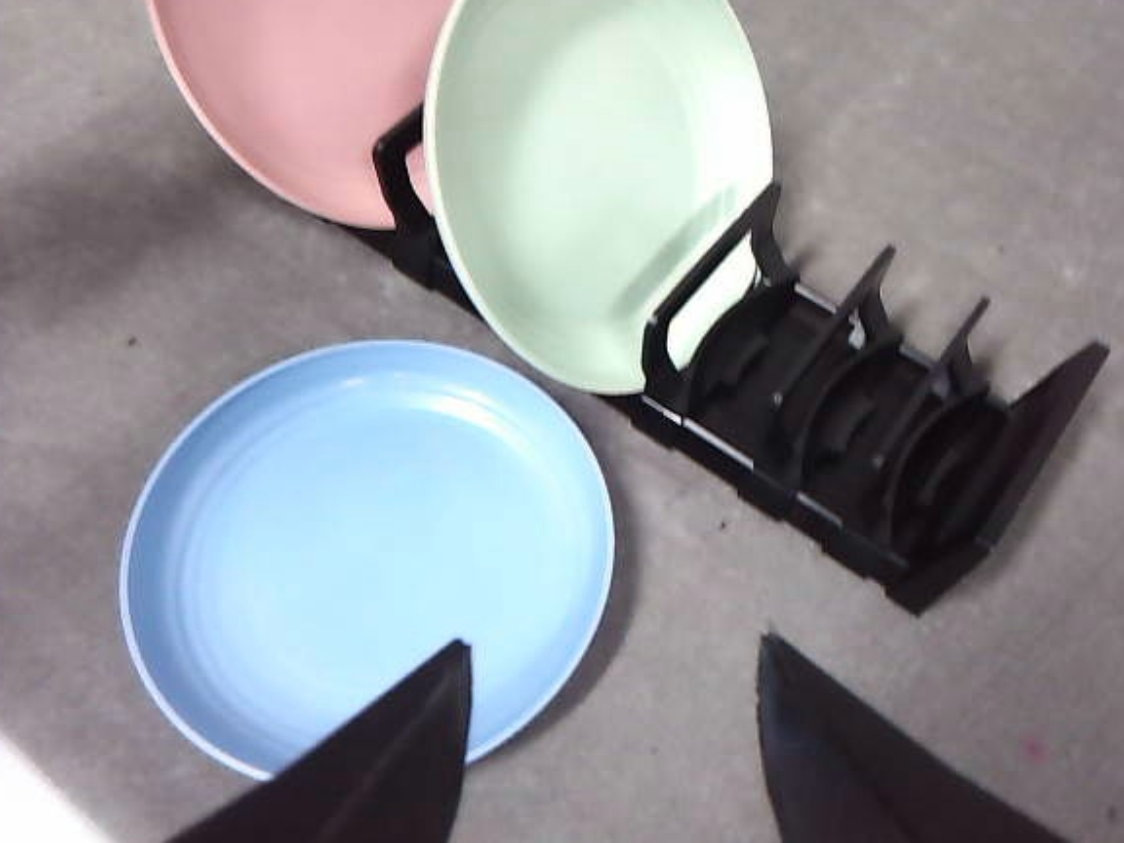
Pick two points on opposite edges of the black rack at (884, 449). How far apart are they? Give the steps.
Physical size ~ 16.3 cm
Edges: (679, 285), (1027, 490)
Apparent size = sqrt((1027 - 679)**2 + (490 - 285)**2) = 404 px
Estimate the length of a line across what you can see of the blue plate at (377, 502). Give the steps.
Physical size ~ 19.7 cm
Edges: (122, 573), (611, 536)
Apparent size = sqrt((611 - 122)**2 + (573 - 536)**2) = 490 px
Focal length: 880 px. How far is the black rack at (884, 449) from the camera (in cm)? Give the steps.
Distance = focal length * physical size / apparent size = 880 * 16.3 / 404 = 35.5 cm
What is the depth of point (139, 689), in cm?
36.1
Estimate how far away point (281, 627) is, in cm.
36.9
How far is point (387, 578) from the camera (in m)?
0.382
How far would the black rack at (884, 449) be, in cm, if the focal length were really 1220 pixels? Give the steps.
Distance = focal length * physical size / apparent size = 1220 * 16.3 / 404 = 49.2 cm
